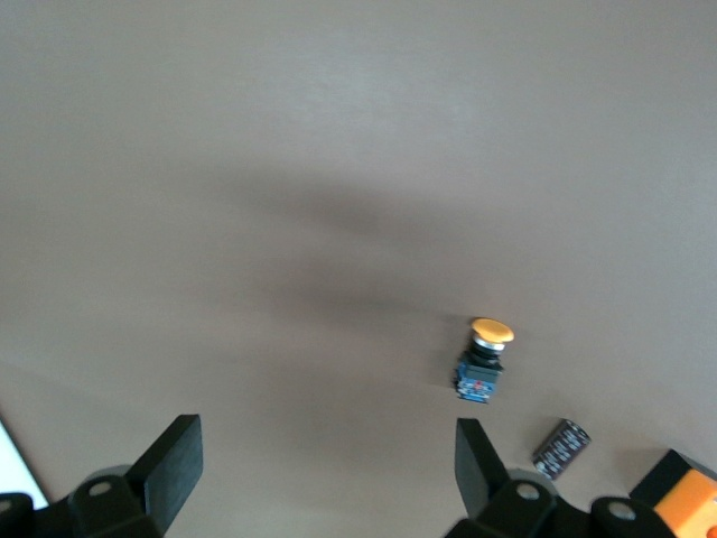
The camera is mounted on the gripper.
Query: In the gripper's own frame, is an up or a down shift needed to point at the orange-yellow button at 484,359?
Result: Down.
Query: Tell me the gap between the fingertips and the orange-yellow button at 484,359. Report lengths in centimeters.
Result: 29.2 cm.
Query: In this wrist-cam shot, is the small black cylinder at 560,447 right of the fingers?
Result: Yes.
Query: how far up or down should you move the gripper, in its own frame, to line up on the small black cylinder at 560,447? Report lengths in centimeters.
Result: 16.0 cm down.
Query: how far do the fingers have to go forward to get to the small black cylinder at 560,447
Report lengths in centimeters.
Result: 27.2 cm.
